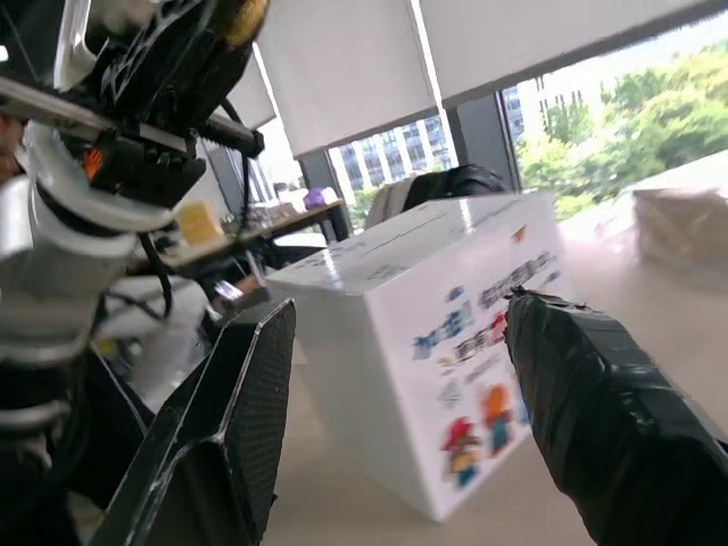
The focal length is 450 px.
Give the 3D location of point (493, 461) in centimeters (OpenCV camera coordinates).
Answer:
(8.6, 11.6, 26.8)

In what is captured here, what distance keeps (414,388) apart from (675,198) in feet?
1.069

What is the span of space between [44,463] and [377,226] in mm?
275

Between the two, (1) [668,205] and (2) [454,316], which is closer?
(2) [454,316]

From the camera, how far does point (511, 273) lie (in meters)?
0.270

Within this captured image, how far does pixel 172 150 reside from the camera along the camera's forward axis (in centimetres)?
17.1

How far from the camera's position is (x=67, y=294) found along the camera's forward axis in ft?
0.758

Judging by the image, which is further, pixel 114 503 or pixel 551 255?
pixel 551 255

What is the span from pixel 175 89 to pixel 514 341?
0.454 ft

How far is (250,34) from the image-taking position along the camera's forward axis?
0.144m

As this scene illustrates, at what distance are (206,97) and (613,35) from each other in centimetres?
75.7

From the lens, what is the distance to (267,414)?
75mm

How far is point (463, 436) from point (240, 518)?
21.4cm

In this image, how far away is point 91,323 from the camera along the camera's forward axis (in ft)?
0.871

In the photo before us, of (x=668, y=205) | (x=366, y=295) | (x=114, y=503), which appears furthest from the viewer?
(x=668, y=205)

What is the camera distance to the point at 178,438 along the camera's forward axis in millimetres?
61

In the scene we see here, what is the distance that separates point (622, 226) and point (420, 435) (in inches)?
13.64

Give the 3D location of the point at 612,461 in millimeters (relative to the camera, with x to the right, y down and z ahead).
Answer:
(38, 28, 63)

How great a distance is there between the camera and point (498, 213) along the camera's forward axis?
0.272 meters

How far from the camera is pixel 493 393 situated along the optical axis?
266 millimetres

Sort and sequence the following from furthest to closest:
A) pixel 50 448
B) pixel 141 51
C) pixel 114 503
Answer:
pixel 50 448 → pixel 141 51 → pixel 114 503

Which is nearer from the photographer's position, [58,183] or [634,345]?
[634,345]

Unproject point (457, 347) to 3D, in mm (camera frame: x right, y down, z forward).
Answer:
(60, 43, 248)
